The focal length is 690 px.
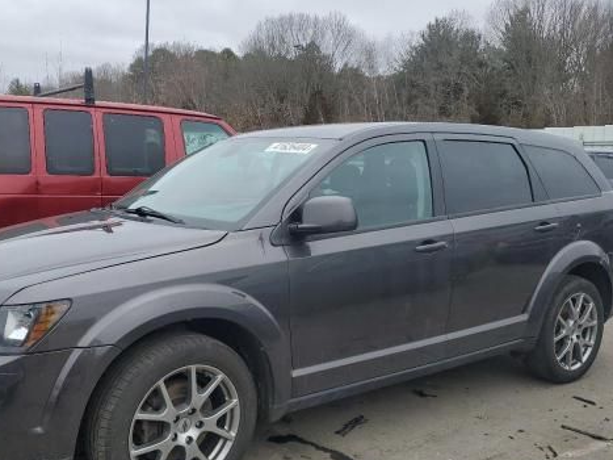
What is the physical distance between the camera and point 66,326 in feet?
8.48

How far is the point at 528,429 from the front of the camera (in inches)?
154

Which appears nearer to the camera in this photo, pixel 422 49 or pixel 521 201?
pixel 521 201

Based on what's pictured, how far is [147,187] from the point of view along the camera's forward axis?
162 inches

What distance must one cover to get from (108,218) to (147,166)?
124 inches

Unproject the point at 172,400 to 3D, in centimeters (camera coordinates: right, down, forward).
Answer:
(-57, 73, 291)

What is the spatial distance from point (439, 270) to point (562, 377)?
1492 mm

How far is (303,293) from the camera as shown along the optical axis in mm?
3226

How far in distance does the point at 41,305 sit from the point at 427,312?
2034 mm

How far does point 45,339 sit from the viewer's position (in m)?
2.55

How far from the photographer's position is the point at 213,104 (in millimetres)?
42647

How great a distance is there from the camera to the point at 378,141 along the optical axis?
3774mm

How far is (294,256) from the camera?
10.6ft

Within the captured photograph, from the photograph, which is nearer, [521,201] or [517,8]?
[521,201]

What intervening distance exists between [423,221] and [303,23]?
152 feet

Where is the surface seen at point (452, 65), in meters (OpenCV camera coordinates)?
(8.28, -9.38, 39.60)

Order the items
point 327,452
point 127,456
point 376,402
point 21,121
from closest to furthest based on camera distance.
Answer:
point 127,456
point 327,452
point 376,402
point 21,121

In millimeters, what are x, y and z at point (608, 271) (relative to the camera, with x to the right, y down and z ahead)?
(2077, 286, 4808)

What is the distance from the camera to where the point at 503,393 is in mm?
4464

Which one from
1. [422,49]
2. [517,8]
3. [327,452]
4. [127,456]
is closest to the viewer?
[127,456]

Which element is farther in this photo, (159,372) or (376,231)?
(376,231)

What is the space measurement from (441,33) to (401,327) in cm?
3997

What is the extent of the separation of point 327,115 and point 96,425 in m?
41.2
